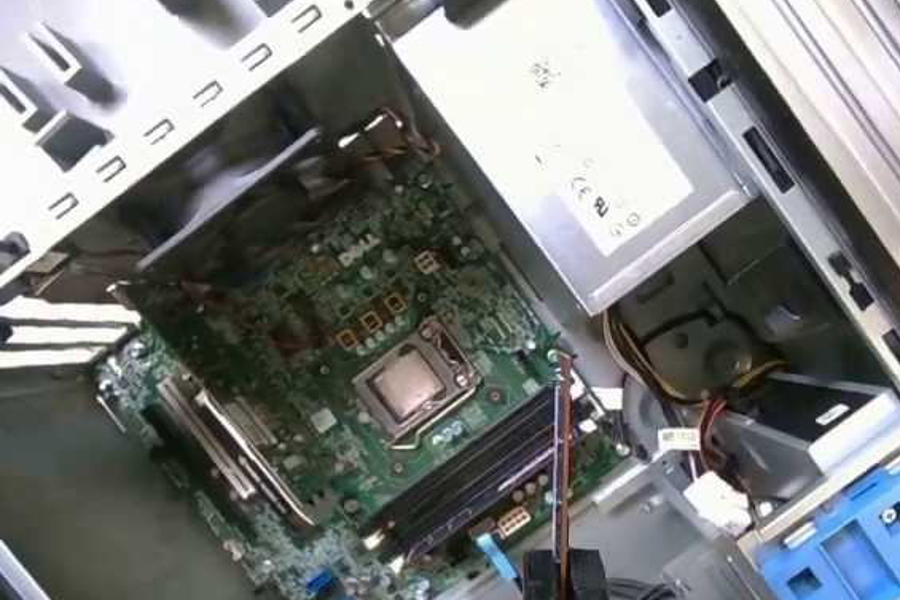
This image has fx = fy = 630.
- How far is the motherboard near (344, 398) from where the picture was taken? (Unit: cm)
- 38.9 cm
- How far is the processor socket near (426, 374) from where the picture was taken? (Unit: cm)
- 38.4 cm
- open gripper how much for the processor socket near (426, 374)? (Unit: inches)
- 2.6 in
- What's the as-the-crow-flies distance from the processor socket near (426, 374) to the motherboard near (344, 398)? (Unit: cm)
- 5.3 cm
